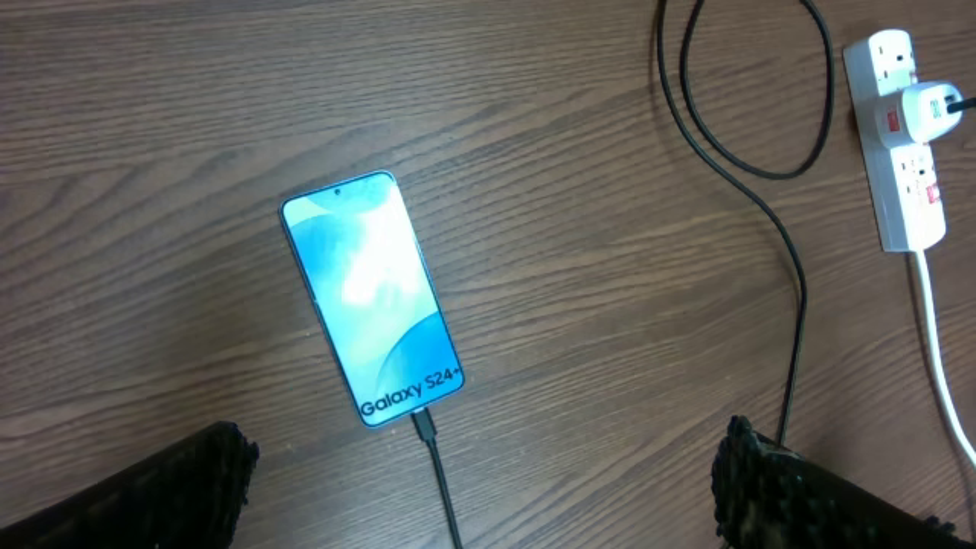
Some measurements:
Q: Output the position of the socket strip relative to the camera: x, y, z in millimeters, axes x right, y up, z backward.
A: (353, 197, -444)
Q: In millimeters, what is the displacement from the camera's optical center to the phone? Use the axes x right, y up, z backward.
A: (-93, 35, -317)
